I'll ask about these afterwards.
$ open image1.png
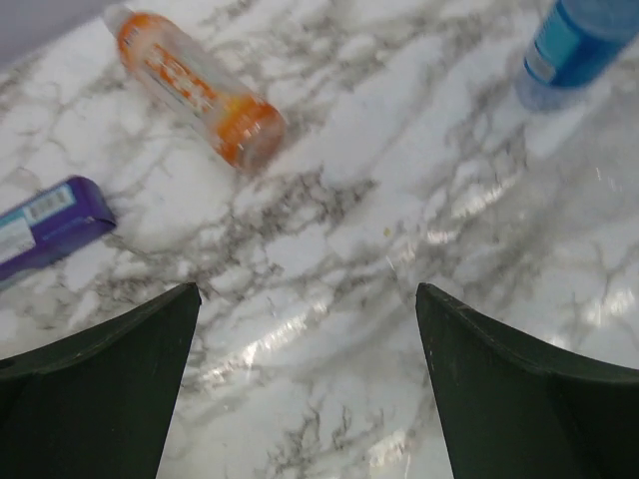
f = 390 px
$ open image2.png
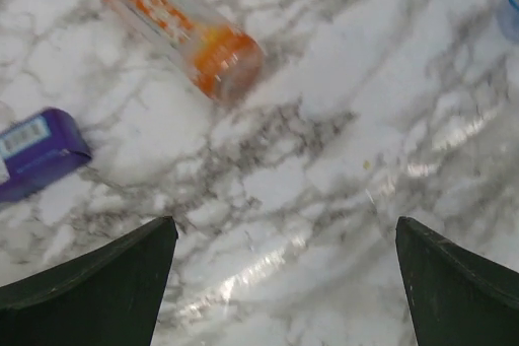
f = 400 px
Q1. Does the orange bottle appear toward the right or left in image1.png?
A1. left

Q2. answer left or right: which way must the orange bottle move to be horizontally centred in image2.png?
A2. right

